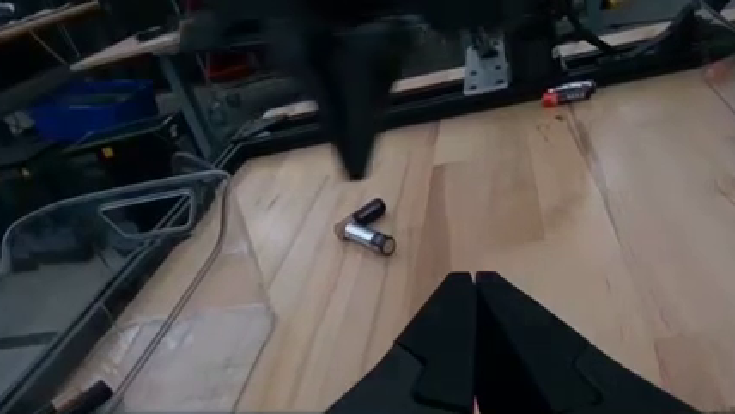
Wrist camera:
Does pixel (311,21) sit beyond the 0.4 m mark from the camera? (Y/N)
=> N
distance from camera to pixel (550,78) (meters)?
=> 0.61 m.
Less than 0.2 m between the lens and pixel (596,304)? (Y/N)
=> N
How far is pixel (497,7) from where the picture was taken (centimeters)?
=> It's roughly 25 cm from the lens.
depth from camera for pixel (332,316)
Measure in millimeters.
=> Somewhere near 381 mm.
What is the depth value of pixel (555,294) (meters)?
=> Around 0.33 m.
